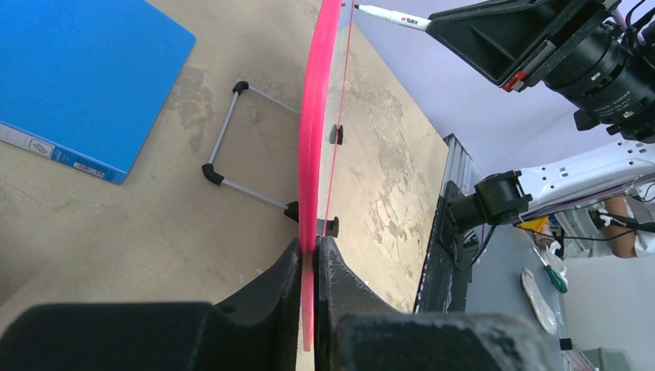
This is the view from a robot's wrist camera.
The range from the camera to the surface at (153,82) is 0.321 m.
The segment joining the surface at (153,82) and the surface at (363,124) has a length of 0.364 m.
Measured from the camera, the surface at (451,155) sits behind the surface at (80,273) by 0.593 m.
Of the surface at (156,134) and the surface at (363,124), the one sitting further away is the surface at (363,124).
